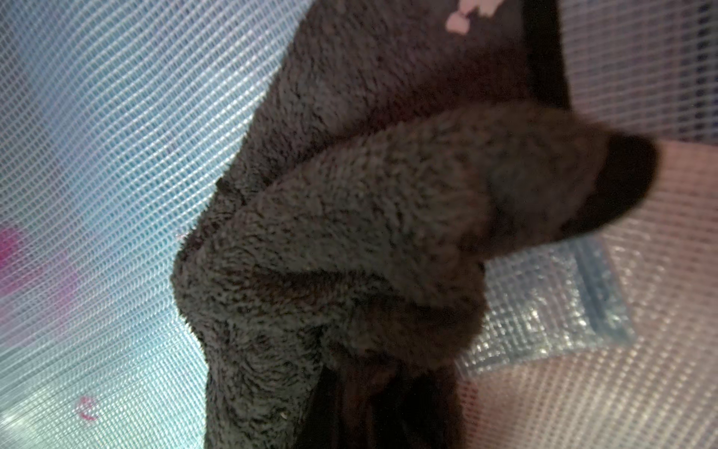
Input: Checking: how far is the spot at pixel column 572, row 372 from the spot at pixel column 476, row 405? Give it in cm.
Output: 3.6 centimetres
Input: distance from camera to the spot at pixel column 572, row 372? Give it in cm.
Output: 9.1 centimetres
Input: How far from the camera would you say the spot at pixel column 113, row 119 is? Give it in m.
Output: 0.101 metres
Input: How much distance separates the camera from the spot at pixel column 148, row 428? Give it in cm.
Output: 13.5 centimetres
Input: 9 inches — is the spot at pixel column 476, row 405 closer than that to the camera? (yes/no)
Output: yes
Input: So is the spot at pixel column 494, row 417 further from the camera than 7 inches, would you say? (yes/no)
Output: no
